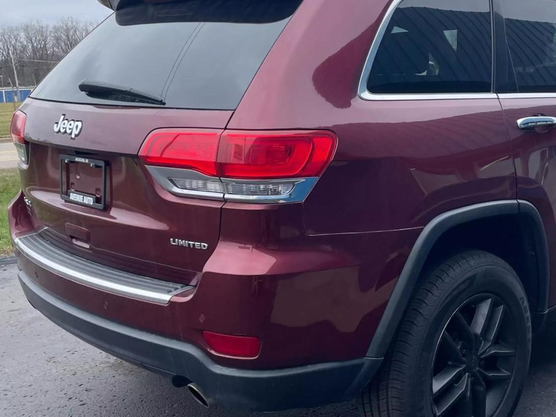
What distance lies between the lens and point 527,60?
10.0 feet

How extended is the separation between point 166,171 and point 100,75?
75 centimetres

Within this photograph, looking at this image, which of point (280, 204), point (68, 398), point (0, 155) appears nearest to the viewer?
point (280, 204)

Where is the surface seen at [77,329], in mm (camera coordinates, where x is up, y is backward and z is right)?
(-458, -2835, -754)

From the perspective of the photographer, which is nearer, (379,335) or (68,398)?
(379,335)

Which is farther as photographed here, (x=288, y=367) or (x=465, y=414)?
(x=465, y=414)

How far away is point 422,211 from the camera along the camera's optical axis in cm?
247

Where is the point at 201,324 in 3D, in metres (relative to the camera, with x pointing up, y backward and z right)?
(-0.37, -2.34, -0.24)

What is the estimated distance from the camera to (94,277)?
272 centimetres

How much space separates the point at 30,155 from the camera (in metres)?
3.17

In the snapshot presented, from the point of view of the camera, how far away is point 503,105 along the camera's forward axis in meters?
2.83

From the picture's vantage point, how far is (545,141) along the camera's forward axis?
2.95 metres

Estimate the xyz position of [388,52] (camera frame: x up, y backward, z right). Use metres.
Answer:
(0.56, -2.56, 0.39)

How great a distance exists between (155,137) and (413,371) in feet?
3.89

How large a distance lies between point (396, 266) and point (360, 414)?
62 centimetres

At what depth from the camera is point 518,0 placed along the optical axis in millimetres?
3152

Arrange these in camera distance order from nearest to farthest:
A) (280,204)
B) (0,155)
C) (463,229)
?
1. (280,204)
2. (463,229)
3. (0,155)

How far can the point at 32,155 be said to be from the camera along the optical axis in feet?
10.3

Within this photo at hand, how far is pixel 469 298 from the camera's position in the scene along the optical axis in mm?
2711

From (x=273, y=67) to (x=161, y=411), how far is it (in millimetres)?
1873

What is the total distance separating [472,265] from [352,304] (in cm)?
60

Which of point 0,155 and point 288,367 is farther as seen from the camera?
point 0,155

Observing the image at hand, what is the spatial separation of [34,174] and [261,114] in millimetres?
1333
